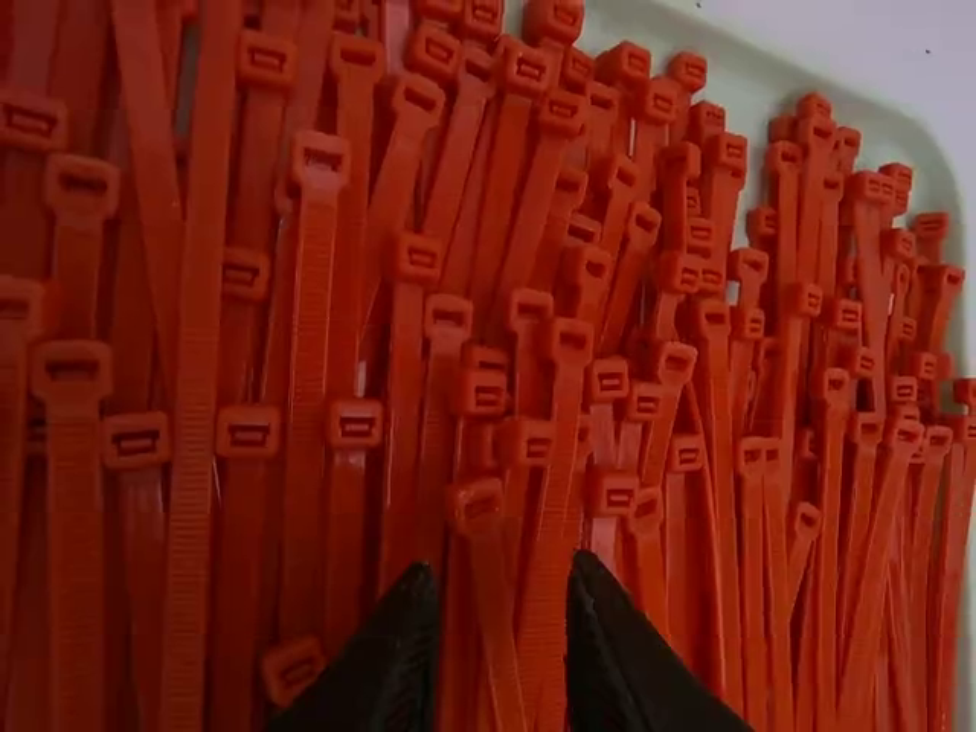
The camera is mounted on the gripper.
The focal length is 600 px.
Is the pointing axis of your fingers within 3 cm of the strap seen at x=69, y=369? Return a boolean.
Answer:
False
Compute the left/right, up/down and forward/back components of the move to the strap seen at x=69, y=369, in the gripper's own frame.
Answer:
Left: 6.2 cm / up: 3.6 cm / forward: 0.5 cm
